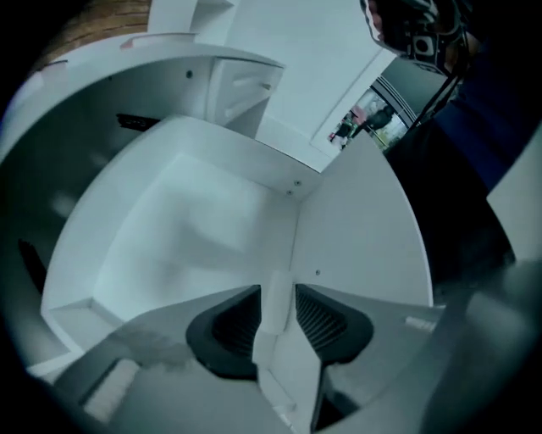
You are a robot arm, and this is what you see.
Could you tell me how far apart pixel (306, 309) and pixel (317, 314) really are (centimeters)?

About 1.9cm

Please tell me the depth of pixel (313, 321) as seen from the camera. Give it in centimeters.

About 8.2cm

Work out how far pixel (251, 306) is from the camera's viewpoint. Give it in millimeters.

About 90mm

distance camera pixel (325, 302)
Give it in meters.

About 0.071m

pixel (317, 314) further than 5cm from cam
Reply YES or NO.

YES

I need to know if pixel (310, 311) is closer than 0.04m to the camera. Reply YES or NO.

NO

